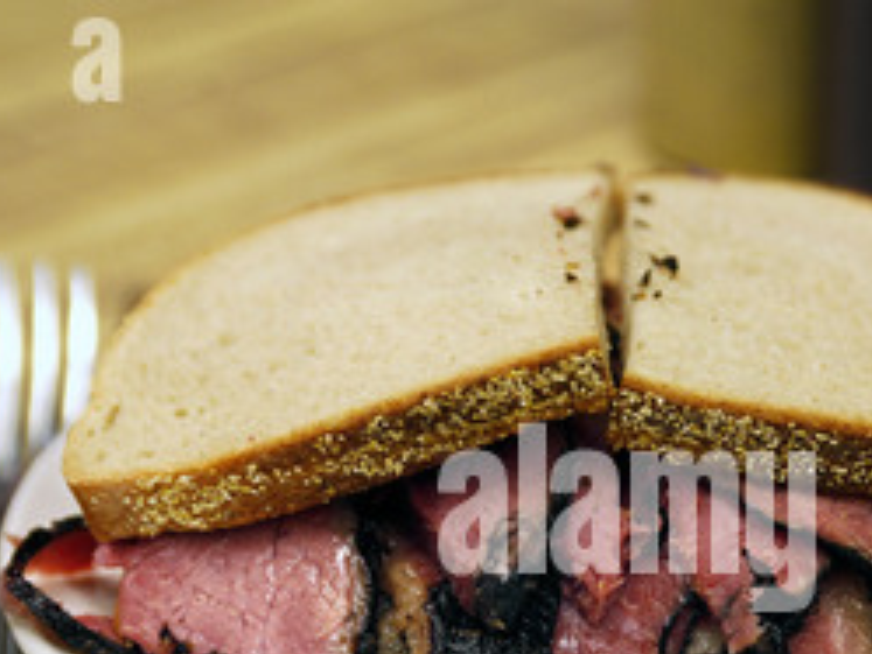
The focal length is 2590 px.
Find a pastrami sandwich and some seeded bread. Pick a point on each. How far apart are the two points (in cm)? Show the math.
Pastrami sandwich: pixel (523, 445), depth ≈ 43.8 cm
Seeded bread: pixel (344, 354), depth ≈ 44.9 cm
Gap across the image ≈ 3.5 cm
Depth gap = 44.9 - 43.8 = 1.1 cm
Straight-line distance = √(gap across the image² + depth gap²) = √(3.5² + 1.1²) = 3.7 cm
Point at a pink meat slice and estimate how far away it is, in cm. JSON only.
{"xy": [257, 617], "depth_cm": 42.2}
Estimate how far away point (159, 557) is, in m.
0.434
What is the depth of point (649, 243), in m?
0.488
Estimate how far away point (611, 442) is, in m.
0.440
